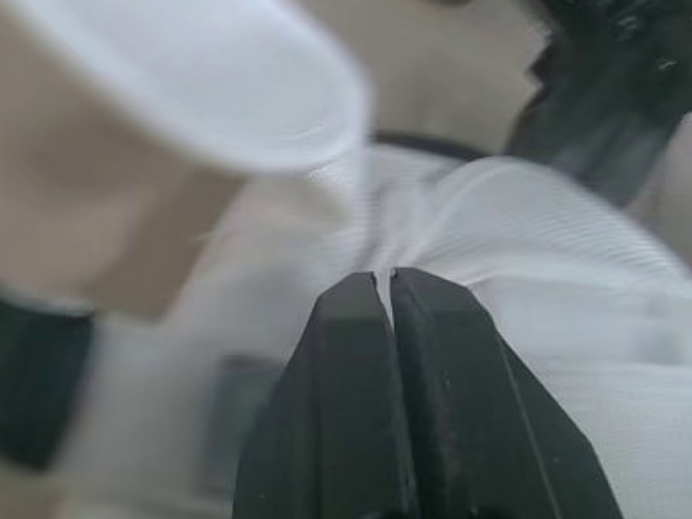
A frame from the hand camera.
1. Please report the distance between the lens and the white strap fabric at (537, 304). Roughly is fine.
Roughly 0.10 m
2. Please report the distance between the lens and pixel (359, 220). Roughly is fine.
Roughly 0.10 m
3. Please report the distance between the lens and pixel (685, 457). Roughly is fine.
Roughly 0.09 m
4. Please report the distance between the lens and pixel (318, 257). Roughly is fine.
Roughly 0.10 m
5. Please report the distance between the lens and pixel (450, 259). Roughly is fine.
Roughly 0.10 m
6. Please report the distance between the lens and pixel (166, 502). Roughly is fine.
Roughly 0.08 m
